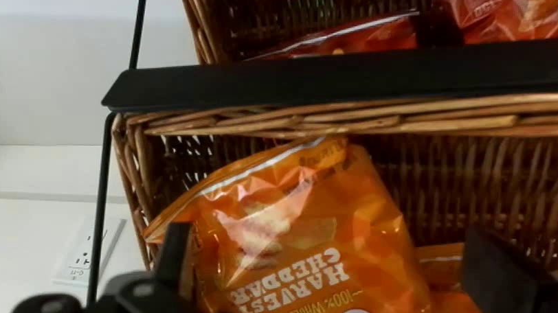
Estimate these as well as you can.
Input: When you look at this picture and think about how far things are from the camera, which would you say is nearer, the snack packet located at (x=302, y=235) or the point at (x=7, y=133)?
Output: The snack packet located at (x=302, y=235) sits closer.
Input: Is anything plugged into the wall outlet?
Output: No, nothing plugged in.
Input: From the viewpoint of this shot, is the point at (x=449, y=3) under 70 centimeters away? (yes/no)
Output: yes
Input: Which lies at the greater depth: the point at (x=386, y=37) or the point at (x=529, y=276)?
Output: The point at (x=386, y=37) is more distant.
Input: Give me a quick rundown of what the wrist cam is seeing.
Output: Wicker baskets on a black-framed rack hold shiny snack bags, with orange ones in the lower basket and red ones above. The closest orange bag has upside-down white lettering. A white wall with an outlet is off to the left, and dark gripper parts poke in along the bottom.
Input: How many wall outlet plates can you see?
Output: There's one wall outlet plate.
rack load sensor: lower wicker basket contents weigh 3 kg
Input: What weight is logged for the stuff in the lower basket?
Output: 3 kg
